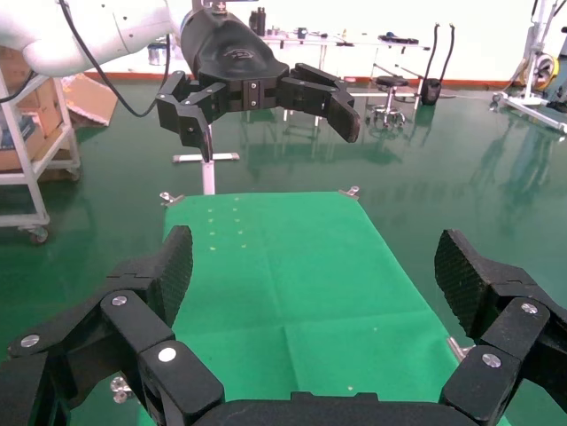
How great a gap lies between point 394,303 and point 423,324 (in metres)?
0.08

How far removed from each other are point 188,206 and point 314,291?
0.58 meters

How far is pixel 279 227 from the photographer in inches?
46.81

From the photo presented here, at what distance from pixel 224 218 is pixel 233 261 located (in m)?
0.22

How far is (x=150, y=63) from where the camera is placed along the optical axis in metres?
3.83

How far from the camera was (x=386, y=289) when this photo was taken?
3.117 ft

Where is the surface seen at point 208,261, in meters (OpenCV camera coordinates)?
(-0.203, 0.131, 1.053)

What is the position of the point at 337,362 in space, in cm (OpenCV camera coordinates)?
(11.0, 30.0, 77.0)

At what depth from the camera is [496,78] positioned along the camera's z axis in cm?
463.1

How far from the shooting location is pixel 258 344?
81.2 centimetres

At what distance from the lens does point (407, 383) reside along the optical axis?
0.72 m

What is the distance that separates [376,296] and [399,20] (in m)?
4.09

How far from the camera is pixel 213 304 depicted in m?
0.91

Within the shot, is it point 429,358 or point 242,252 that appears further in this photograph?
point 242,252

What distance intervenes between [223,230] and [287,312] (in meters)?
0.39

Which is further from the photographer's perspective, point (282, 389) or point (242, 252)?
point (242, 252)

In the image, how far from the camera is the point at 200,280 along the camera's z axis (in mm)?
989

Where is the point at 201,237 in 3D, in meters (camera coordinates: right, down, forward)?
(-0.242, 0.072, 1.152)

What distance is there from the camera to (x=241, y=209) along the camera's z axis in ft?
4.22

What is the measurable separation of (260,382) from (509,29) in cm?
507.0
